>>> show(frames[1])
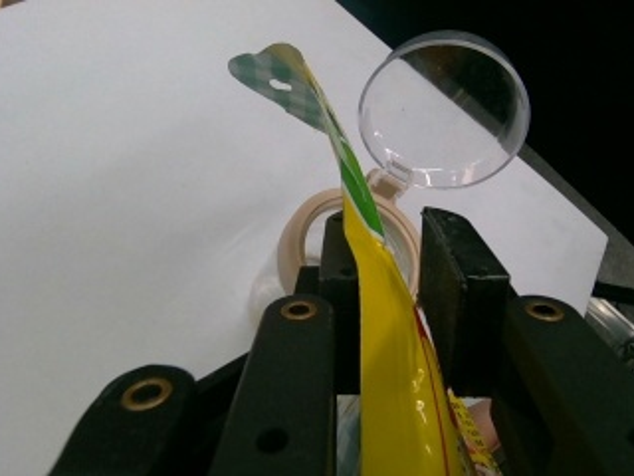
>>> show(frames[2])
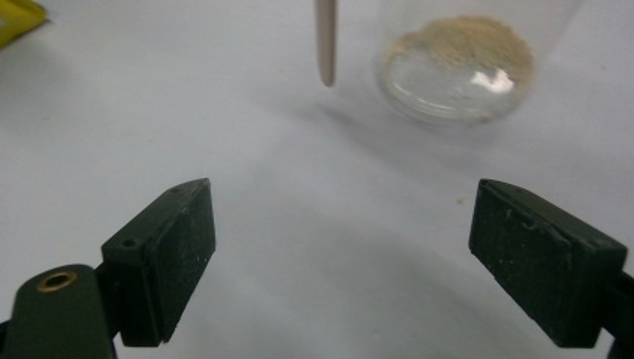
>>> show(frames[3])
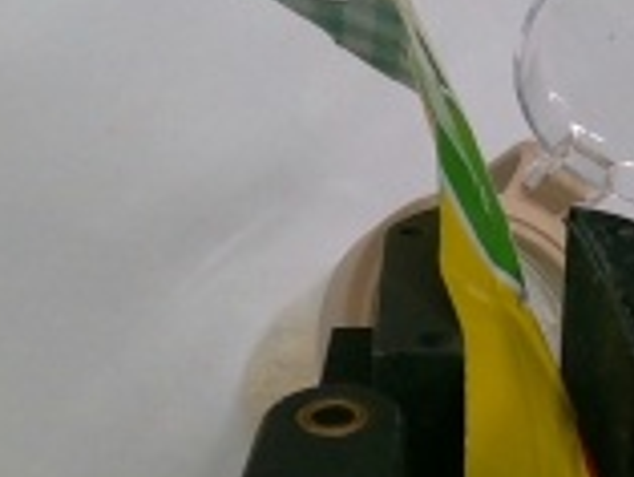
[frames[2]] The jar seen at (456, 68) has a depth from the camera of 0.18 m.
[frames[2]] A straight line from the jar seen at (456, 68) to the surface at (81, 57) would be 0.24 m long.
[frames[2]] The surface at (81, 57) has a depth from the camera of 0.22 m.
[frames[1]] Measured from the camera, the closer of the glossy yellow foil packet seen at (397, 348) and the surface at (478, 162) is the glossy yellow foil packet seen at (397, 348).
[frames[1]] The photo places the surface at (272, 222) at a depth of 0.32 m.
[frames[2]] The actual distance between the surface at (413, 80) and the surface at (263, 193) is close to 0.10 m.
